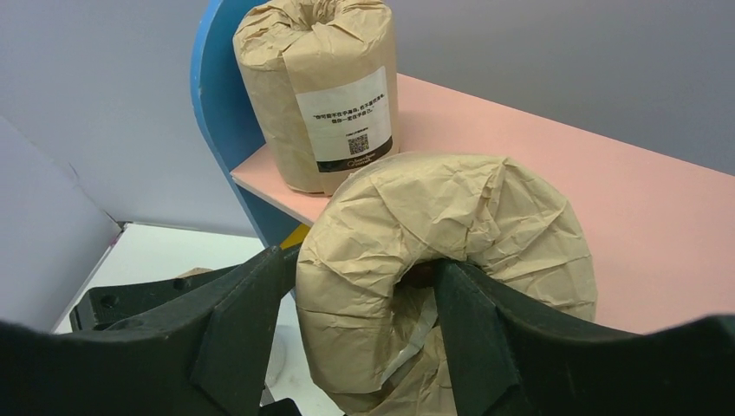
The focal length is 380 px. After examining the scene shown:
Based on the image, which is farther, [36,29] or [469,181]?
[36,29]

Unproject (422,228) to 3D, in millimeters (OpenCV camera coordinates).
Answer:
(18, 7, 120)

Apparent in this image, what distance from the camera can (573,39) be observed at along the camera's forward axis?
0.37 meters

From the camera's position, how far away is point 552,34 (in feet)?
1.23

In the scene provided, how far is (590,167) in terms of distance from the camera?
0.957 feet

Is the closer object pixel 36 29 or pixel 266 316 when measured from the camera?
pixel 266 316

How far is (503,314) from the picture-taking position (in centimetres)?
8.0

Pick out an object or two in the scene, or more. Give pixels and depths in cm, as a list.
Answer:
- standing roll (321, 87): 22.2 cm
- shelf (208, 104): 28.5 cm

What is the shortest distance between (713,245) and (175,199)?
2.603 ft

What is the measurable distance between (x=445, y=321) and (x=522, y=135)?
24.4 cm

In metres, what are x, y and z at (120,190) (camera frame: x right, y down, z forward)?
(-0.497, -0.035, 0.758)

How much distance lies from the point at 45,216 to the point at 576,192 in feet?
2.92

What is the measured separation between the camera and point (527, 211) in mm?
129

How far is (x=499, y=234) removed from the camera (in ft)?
0.42

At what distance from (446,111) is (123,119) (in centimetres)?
51.9

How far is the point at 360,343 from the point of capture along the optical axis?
4.95 inches

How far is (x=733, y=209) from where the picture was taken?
255 mm

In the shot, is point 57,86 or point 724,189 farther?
point 57,86
